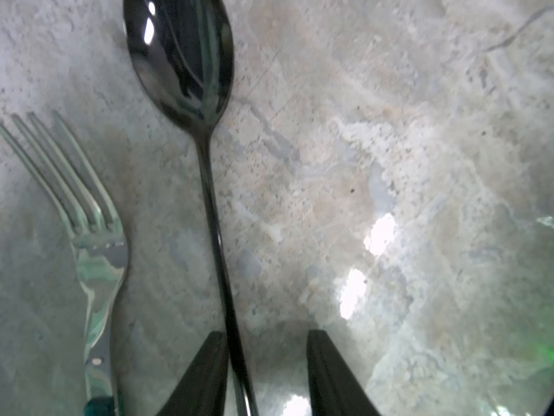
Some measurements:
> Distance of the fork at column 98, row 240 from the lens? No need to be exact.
It's roughly 0.10 meters from the lens.
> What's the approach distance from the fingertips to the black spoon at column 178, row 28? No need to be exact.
Roughly 0.05 meters ahead of the tips.
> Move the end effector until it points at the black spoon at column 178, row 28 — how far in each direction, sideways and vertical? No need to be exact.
0.03 meters left and 0.10 meters up in the gripper frame.
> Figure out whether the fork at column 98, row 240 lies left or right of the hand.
Pretty sure it's left.
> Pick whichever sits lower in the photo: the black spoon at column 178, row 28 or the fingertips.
The fingertips are lower in the photo.
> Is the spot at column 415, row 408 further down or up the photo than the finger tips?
In the photo, the spot at column 415, row 408 appears further down.
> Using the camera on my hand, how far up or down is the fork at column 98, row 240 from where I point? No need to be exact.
Move 0.03 meters up.
